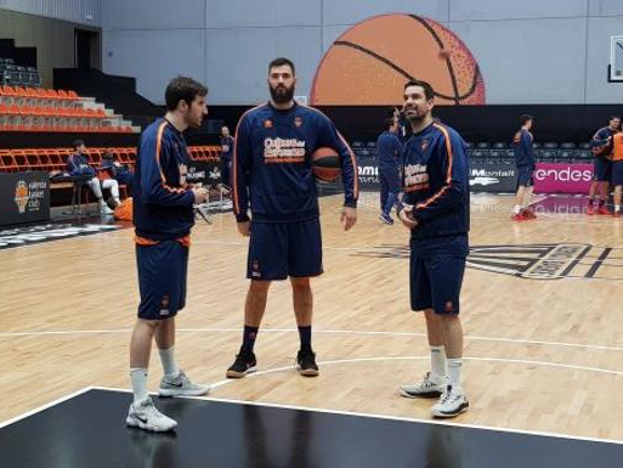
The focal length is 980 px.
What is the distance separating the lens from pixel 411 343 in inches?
282

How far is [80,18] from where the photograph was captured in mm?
28775

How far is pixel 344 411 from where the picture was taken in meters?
5.35

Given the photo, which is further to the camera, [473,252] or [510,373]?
[473,252]

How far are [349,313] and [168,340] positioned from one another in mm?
3176

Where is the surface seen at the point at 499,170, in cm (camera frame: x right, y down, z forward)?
(474, -159, 2494)

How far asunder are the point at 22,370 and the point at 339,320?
2.76m

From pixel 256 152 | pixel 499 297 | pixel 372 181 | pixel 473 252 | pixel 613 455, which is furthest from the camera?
pixel 372 181

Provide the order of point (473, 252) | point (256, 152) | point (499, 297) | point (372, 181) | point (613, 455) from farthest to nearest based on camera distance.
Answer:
1. point (372, 181)
2. point (473, 252)
3. point (499, 297)
4. point (256, 152)
5. point (613, 455)

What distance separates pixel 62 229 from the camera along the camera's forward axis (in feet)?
50.4

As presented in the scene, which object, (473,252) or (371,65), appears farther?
(371,65)

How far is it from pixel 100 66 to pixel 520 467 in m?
27.4

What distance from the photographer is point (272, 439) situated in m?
4.80

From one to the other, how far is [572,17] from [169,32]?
11711 millimetres

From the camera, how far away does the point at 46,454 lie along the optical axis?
4.54 meters

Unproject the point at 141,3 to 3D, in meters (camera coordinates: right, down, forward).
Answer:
(-5.16, -7.01, 29.77)

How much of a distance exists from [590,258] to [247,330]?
7.02 meters

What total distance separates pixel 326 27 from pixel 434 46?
3.33 metres

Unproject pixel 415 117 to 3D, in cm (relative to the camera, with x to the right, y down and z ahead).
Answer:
(56, -63, 534)

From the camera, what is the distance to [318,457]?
4.54 m

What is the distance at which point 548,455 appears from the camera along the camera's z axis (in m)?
4.60

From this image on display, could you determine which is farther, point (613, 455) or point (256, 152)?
point (256, 152)

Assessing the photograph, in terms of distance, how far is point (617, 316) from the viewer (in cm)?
834
